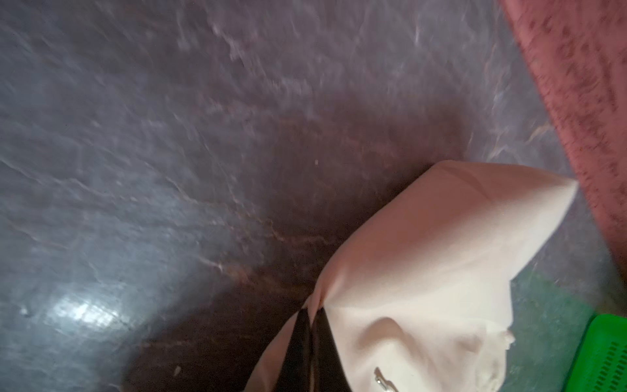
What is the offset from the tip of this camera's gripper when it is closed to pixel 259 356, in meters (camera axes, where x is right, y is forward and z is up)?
(-0.036, 0.060, -0.055)

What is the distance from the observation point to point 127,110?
112 millimetres

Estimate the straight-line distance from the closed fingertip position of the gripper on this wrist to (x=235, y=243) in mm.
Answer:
69

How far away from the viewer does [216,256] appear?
136mm

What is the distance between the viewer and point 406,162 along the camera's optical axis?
0.597ft

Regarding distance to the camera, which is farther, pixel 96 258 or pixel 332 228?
pixel 332 228

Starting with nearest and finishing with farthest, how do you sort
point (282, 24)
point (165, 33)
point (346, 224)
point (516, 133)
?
point (165, 33) → point (282, 24) → point (346, 224) → point (516, 133)

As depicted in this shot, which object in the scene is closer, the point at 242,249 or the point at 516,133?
the point at 242,249

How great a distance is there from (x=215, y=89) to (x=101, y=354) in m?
0.15

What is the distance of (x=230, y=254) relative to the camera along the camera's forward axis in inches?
5.48

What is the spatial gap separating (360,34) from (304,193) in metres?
0.11

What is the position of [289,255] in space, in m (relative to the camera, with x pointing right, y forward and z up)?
(-0.015, 0.154, -0.040)

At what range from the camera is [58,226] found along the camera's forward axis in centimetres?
10.7

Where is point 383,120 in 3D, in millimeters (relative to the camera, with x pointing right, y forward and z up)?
(55, 169, 53)

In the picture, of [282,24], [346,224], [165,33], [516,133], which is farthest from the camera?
[516,133]

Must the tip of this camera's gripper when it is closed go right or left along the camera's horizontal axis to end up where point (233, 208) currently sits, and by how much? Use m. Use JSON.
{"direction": "left", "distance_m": 0.047}

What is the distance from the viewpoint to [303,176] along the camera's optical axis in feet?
0.49

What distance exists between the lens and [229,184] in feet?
0.44

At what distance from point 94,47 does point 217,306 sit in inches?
5.64

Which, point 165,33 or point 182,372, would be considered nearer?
point 165,33

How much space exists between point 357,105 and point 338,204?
69mm

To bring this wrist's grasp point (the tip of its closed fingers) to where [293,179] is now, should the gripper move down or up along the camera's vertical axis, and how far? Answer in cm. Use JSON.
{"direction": "up", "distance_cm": 6.1}

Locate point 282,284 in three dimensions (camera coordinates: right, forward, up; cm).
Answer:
(-2.0, 15.4, -5.9)

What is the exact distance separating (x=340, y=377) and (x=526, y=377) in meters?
0.42

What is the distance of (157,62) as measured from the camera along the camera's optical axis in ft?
0.38

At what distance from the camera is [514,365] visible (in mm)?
288

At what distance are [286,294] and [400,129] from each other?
146 millimetres
